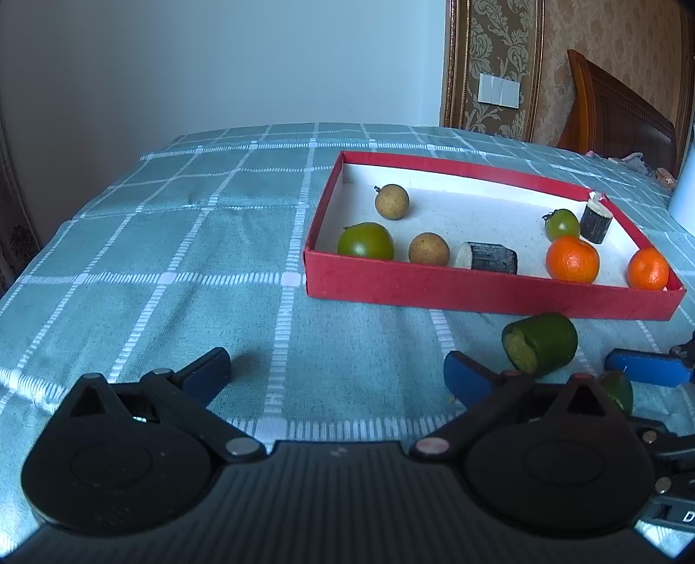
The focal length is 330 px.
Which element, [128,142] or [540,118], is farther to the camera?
[540,118]

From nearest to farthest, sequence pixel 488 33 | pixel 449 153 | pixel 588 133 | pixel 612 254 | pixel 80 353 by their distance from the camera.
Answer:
pixel 80 353
pixel 612 254
pixel 449 153
pixel 488 33
pixel 588 133

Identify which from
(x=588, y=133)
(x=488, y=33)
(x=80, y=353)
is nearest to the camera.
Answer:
(x=80, y=353)

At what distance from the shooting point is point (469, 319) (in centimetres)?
18.1

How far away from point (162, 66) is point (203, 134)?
0.883 feet

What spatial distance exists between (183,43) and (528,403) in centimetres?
87.1

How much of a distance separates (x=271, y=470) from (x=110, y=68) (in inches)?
35.46

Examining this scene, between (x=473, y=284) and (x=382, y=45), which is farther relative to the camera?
(x=382, y=45)

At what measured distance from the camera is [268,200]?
0.302 m

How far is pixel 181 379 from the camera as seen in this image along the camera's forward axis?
0.096m

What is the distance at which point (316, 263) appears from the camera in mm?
174

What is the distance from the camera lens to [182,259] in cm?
22.4

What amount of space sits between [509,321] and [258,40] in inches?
31.18

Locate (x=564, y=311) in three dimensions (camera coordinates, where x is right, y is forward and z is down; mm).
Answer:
(147, 172, 24)

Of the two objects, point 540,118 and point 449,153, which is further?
point 540,118

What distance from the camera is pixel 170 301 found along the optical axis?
0.188 m

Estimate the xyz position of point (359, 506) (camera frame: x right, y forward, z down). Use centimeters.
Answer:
(0.4, 4.5, 3.9)

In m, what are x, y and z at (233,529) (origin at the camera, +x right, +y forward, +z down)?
(-0.017, 0.037, 0.041)

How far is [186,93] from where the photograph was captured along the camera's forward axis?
638 mm

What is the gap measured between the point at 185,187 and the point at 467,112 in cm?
79.9

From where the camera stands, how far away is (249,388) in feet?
0.471

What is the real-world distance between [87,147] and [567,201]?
3.310 feet

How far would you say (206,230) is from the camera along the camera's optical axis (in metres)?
0.258
